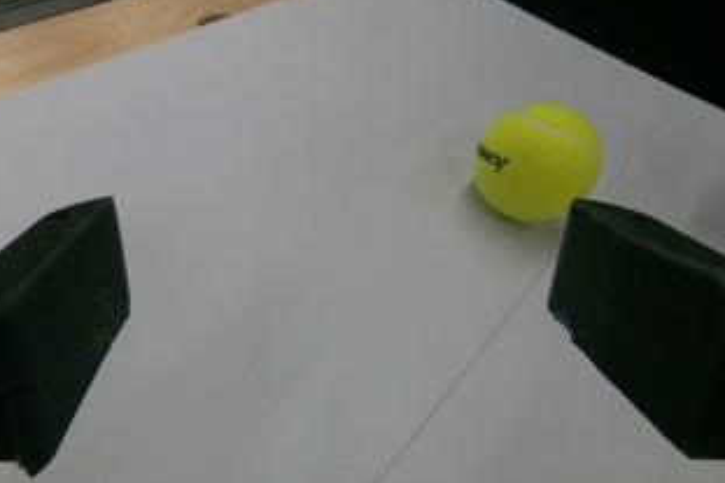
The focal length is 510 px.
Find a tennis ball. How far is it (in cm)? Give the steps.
Pixel: (539, 157)
Endpoints: (537, 103), (537, 220)
Apparent size = 220 - 103 = 117 px
Actual size ~ 6.3 cm
Depth = focal length * actual size / apparent size = 510 * 6.3 / 117 = 27.5 cm
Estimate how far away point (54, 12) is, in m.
1.646
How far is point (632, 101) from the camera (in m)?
0.423
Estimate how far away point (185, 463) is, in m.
0.193
